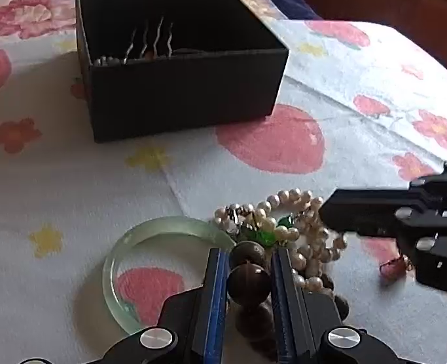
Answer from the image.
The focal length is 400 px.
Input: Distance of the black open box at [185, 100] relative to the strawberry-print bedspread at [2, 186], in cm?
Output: About 12.3cm.
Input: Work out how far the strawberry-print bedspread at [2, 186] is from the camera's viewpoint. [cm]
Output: About 21.0cm.
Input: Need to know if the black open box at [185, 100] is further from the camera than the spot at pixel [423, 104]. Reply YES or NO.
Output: NO.
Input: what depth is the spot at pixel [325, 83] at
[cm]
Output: About 33.7cm.
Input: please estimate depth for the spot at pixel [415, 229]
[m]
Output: About 0.155m.
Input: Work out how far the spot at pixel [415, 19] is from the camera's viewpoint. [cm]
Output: About 130.4cm.
